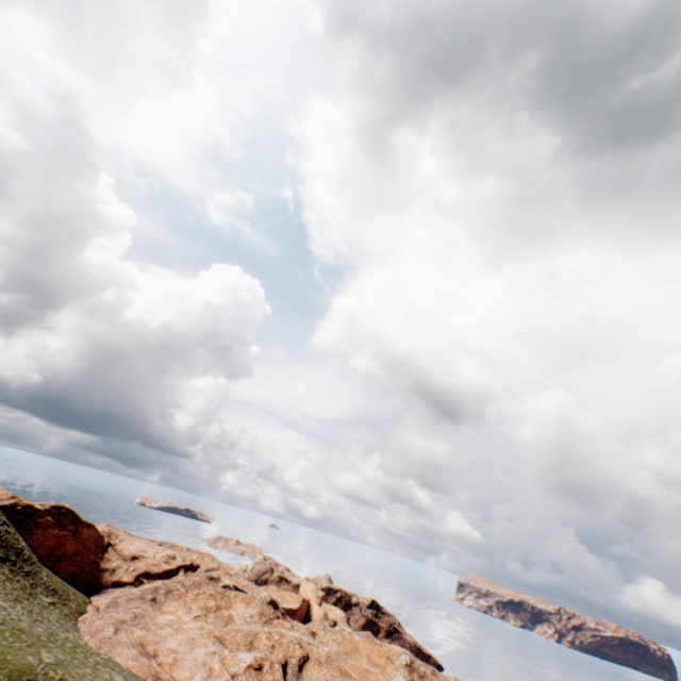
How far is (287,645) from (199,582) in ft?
74.3

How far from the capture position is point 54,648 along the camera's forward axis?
23734 mm

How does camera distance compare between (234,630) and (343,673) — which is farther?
(234,630)

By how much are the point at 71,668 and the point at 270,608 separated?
39782 mm

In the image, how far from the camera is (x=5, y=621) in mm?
23609

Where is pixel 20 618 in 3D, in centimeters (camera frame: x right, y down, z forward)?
(-2427, 2112, 2584)

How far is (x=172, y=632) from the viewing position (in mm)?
35969

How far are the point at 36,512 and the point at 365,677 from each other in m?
46.9

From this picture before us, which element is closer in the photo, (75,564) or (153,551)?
(75,564)

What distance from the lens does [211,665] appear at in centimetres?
3259

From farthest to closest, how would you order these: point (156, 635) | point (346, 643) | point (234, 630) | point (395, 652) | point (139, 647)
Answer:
point (395, 652) → point (346, 643) → point (234, 630) → point (156, 635) → point (139, 647)

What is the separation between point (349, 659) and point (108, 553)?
44.4 metres

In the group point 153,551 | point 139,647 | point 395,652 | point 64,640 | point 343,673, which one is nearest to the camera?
point 64,640

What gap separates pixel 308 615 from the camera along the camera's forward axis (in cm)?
7469

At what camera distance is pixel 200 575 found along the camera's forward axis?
60.1m

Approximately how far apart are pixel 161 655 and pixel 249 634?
10.5 metres

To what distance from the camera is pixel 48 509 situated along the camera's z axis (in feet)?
153

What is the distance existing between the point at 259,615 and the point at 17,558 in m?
33.5

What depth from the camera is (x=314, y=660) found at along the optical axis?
127 ft

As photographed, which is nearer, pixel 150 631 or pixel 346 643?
pixel 150 631

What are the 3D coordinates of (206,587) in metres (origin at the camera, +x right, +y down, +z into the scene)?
(-21.15, 39.19, 53.94)

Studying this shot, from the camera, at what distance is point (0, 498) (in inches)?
1684

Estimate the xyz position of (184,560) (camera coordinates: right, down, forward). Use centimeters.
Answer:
(-3150, 4441, 6881)
